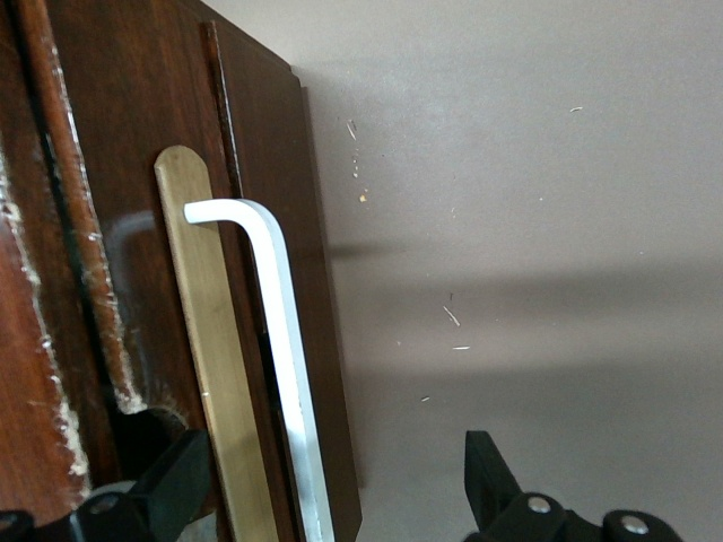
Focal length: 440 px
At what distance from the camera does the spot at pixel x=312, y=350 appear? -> The distance between the lens and the spot at pixel x=312, y=350 is 10.4 in.
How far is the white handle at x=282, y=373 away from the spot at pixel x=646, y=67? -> Going straight from the white handle at x=282, y=373 to the spot at pixel x=646, y=67 covers 10.3 in.
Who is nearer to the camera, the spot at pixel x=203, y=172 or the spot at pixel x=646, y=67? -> Between the spot at pixel x=203, y=172 and the spot at pixel x=646, y=67, the lens is nearest to the spot at pixel x=203, y=172.
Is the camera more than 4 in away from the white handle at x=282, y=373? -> yes
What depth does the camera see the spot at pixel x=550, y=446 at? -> The spot at pixel x=550, y=446 is at a depth of 11.9 in.
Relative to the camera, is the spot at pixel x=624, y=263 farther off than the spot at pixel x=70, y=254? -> yes
